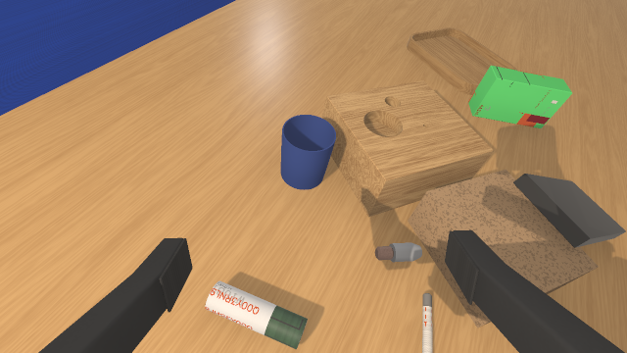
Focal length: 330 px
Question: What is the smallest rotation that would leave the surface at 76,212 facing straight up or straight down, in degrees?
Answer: 0°

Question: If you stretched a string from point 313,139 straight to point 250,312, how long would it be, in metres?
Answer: 0.17 m

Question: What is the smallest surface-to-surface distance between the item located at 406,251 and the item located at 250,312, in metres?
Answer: 0.08 m

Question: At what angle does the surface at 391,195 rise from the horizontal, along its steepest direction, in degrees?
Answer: 90°

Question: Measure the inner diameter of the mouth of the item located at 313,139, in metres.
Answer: 0.05 m

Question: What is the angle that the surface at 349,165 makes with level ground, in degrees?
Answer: 90°

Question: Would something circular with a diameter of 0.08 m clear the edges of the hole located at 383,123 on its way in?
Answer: No

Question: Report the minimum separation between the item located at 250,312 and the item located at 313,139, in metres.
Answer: 0.11 m

